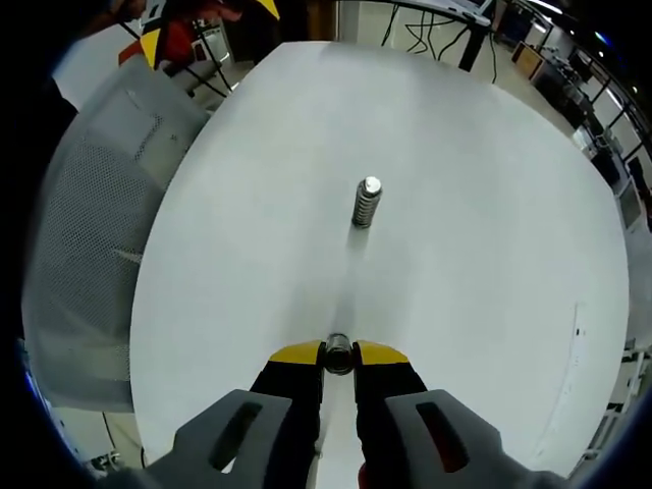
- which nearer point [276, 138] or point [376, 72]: point [276, 138]
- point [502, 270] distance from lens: 164 millimetres
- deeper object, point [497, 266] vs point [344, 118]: point [344, 118]
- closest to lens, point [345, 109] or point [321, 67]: point [345, 109]
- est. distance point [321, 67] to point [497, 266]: 360 millimetres
